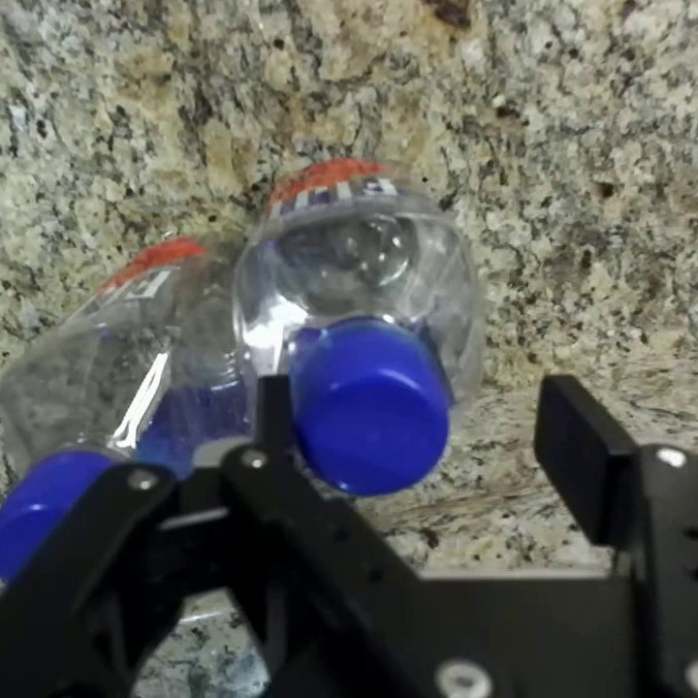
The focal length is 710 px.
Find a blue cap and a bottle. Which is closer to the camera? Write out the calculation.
Blue cap: pixel (371, 396), depth ~ 13.4 cm
Bottle: pixel (354, 287), depth ~ 17.1 cm
Depths: 13.4 < 17.1
Closer to the camera: blue cap
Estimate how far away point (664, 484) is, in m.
0.115
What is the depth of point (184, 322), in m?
0.203
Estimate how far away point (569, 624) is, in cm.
8.8
